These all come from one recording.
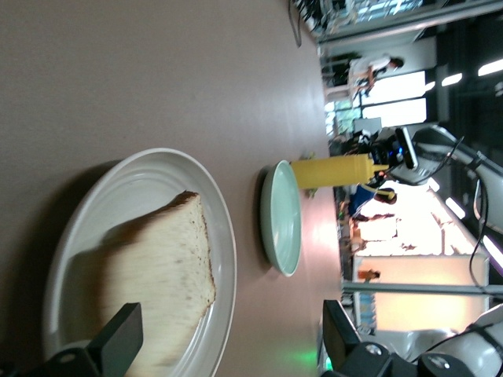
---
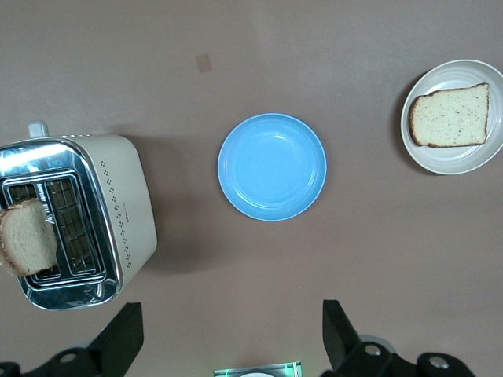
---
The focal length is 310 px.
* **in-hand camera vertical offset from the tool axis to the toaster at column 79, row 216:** Up: 0.003 m.
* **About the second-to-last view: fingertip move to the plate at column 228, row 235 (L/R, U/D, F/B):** Left: 0.016 m, up: 0.004 m, forward: 0.150 m.
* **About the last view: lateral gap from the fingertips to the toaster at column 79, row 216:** Left: 0.242 m.
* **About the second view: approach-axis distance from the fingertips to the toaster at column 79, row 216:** 0.274 m.
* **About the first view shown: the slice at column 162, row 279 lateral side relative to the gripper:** Left.
